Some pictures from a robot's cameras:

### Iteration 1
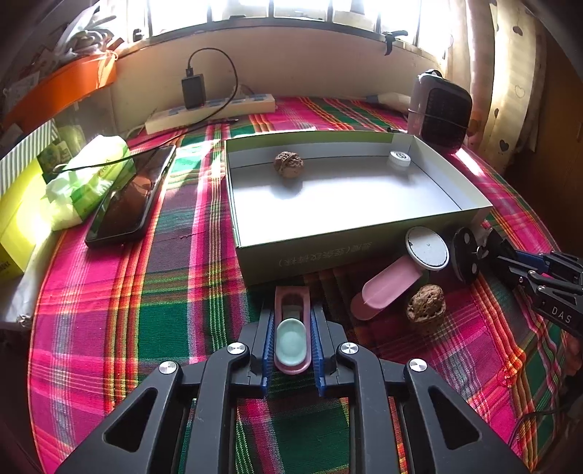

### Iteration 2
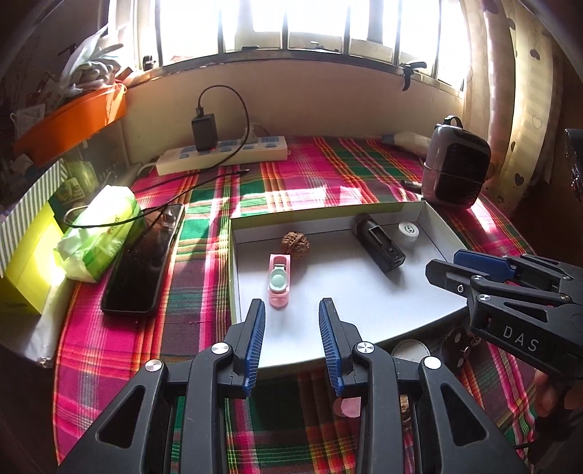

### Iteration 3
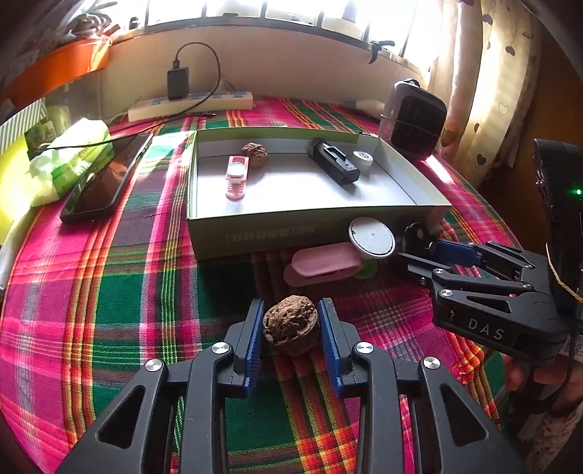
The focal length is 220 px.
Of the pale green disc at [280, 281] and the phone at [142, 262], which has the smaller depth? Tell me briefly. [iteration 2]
Looks like the pale green disc.
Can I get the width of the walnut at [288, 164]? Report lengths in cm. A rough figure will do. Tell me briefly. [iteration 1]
3 cm or so.
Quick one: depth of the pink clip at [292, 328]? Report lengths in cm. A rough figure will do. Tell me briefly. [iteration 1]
I'd say 10 cm.
